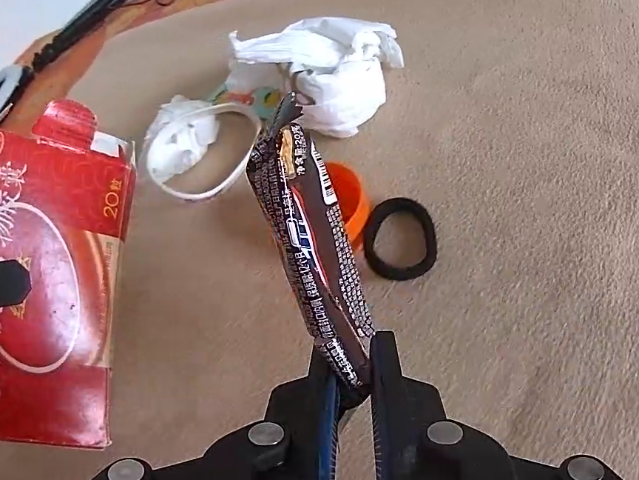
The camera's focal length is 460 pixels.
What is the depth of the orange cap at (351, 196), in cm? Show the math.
Physical size: about 3.3 cm
Edges: (341, 163), (362, 233)
Size in pixels = sqrt((362 - 341)^2 + (233 - 163)^2) = 73 px
Depth = focal length * physical size / size in pixels = 460 * 3.3 / 73 = 20.8 cm
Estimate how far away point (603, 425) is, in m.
0.136
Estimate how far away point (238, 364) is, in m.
0.186
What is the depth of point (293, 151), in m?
0.090
